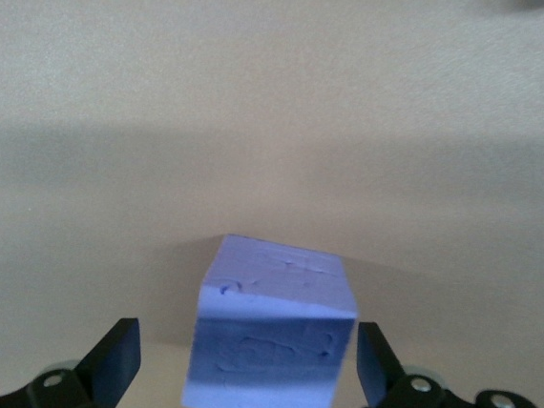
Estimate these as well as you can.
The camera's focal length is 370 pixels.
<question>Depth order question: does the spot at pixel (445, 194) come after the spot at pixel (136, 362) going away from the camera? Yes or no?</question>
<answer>yes</answer>
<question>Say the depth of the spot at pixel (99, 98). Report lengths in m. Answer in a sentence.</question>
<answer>The spot at pixel (99, 98) is at a depth of 0.184 metres.</answer>
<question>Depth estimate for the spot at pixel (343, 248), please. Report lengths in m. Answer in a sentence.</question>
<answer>The camera sees the spot at pixel (343, 248) at a depth of 0.197 metres.</answer>
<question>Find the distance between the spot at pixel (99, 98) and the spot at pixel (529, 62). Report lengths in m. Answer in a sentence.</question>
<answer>The real-world distance between the spot at pixel (99, 98) and the spot at pixel (529, 62) is approximately 0.207 metres.</answer>
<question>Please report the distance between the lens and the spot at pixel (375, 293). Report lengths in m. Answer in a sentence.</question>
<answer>The z-distance from the camera to the spot at pixel (375, 293) is 0.202 metres.</answer>
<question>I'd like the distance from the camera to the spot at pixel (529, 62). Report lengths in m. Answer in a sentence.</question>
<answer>From the viewpoint of this photo, the spot at pixel (529, 62) is 0.170 metres away.</answer>
